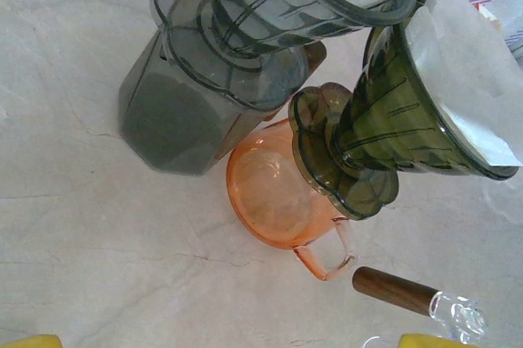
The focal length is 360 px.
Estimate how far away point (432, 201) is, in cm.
44.2
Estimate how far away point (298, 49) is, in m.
0.22
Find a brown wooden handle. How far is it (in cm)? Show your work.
Location: (398, 291)
Opposite edges: (353, 276), (429, 302)
Size in the image = sqrt((429 - 353)**2 + (302 - 276)**2) = 80 px
Real size ~ 6.1 cm
Distance from the camera = focal length * real size / size in the image = 360 * 6.1 / 80 = 27.4 cm
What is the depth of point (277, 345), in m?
0.27
